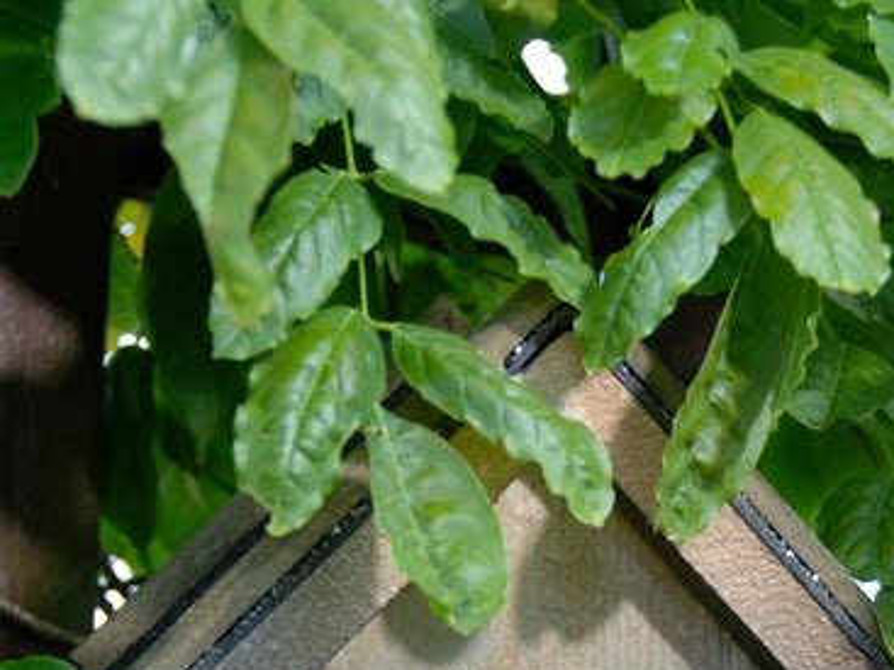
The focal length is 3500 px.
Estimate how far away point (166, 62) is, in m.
0.535
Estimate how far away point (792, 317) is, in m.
0.679
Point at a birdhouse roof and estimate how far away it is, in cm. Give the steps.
Location: (347, 576)
Edges: (76, 656), (836, 568)
Size in the image = sqrt((836 - 76)**2 + (656 - 568)**2) = 765 px
True size ~ 15.4 cm
Depth = focal length * true size / size in the image = 3500 * 15.4 / 765 = 70.5 cm
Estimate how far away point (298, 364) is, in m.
0.642
